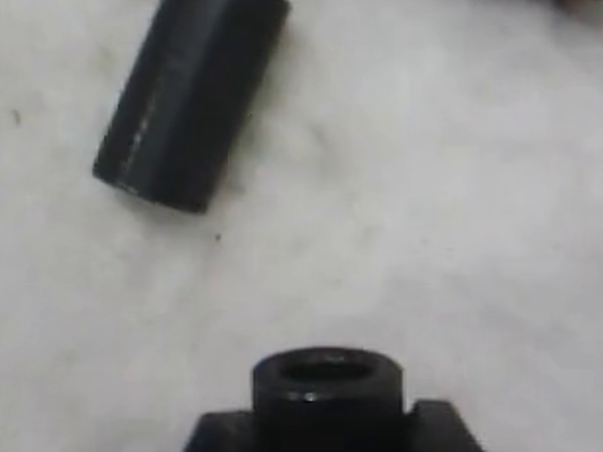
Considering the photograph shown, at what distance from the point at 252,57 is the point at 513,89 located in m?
0.048

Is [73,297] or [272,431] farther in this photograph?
[73,297]

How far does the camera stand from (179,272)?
0.169 metres

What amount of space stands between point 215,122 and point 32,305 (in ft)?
0.157

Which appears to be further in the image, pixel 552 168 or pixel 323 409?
pixel 552 168

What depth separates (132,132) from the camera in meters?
0.150

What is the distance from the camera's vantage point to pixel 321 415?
0.102 m

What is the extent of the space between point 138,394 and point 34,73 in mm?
58

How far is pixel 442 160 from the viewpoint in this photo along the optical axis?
0.551ft

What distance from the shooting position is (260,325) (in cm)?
17.1

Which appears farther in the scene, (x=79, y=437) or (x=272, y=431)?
(x=79, y=437)

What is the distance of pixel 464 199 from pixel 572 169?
20 millimetres

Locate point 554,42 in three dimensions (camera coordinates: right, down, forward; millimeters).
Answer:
(44, -32, 166)

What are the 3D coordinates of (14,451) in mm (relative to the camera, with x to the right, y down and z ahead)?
(-50, 39, 171)

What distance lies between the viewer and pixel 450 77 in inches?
6.55

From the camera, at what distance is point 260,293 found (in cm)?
17.0

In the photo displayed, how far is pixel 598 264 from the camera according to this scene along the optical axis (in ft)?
0.561

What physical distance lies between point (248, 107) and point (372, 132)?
23 mm

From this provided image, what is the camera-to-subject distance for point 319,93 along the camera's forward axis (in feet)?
0.544

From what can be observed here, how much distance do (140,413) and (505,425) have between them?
0.213ft

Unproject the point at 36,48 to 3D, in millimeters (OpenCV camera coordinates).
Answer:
(-45, -30, 163)
